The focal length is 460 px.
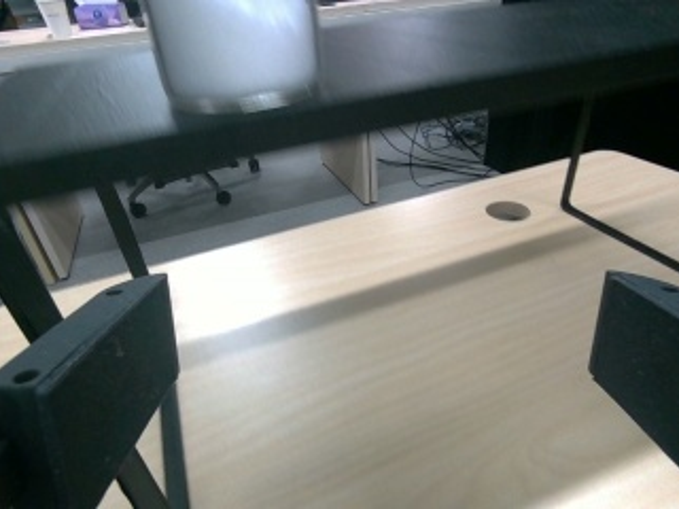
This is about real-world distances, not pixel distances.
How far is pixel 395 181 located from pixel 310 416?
1.79 meters

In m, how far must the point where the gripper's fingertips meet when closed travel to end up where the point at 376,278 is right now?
0.29

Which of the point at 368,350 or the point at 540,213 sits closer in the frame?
the point at 368,350

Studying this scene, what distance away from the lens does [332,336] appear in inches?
13.44

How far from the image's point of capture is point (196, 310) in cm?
37.9

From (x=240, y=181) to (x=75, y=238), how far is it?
729mm

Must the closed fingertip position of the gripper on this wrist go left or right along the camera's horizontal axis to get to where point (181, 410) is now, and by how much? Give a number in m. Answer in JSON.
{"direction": "left", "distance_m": 0.112}

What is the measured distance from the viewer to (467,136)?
7.897 ft

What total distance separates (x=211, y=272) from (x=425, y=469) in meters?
0.26

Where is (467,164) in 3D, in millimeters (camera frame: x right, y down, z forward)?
(591, -415, 2111)

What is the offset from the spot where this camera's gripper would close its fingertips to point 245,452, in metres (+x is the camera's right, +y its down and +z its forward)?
(-0.065, 0.106, 0.150)

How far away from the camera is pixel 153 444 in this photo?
273 millimetres

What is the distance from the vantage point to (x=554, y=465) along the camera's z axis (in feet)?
0.80

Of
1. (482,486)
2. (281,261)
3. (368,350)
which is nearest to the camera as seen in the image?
(482,486)

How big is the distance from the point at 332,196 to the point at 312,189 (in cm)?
11.4

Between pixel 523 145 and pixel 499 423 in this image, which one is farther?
pixel 523 145

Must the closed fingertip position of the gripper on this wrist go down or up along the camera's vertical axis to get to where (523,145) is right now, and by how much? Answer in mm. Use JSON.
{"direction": "up", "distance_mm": 414}

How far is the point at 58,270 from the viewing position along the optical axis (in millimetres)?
1527

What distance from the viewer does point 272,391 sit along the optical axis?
30.1cm

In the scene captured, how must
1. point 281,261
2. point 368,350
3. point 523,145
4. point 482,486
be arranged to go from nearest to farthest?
1. point 482,486
2. point 368,350
3. point 281,261
4. point 523,145

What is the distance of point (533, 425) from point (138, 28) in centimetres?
158.0

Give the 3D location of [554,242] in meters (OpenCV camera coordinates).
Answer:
(0.202, -0.011, 0.429)

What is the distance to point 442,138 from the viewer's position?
94.79 inches

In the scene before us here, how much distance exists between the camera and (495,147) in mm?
1892

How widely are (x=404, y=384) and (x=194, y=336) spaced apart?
163mm

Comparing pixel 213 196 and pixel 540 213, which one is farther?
pixel 213 196

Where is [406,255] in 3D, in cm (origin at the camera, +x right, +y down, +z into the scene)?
(6.2, 0.1, 42.8)
